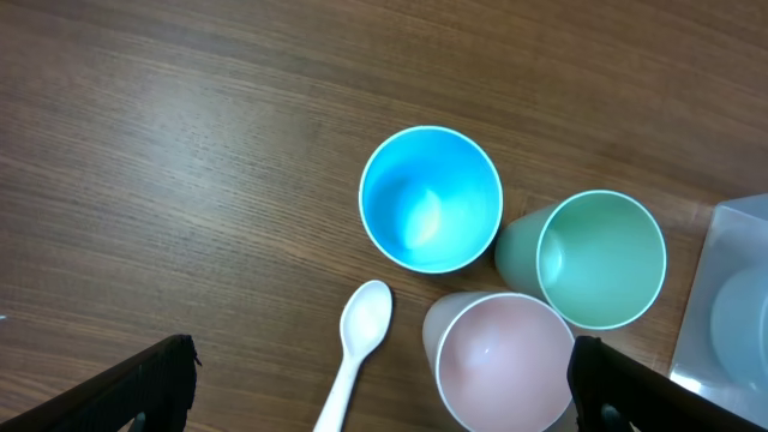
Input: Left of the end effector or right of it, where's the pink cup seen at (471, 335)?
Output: Right.
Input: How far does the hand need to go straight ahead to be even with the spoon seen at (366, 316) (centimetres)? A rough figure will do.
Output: 14 centimetres.
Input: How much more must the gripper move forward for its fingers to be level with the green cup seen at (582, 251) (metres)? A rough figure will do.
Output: 0.17 metres.
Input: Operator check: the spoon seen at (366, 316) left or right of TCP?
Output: Left.
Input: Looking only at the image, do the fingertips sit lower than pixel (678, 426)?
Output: No.
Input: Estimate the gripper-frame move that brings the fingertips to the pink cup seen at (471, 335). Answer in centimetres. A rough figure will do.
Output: Right 6 centimetres; down 13 centimetres; forward 14 centimetres.
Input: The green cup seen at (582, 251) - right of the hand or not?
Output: Yes.
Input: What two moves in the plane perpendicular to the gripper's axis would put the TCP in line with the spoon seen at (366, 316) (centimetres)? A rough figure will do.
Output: Left 1 centimetre; down 11 centimetres.
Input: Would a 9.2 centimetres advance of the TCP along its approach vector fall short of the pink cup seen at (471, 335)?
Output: Yes.
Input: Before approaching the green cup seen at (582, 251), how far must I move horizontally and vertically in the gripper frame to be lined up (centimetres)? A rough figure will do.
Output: Right 14 centimetres; down 7 centimetres.
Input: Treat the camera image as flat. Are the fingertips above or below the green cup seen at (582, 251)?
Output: In the camera image, the fingertips are below the green cup seen at (582, 251).
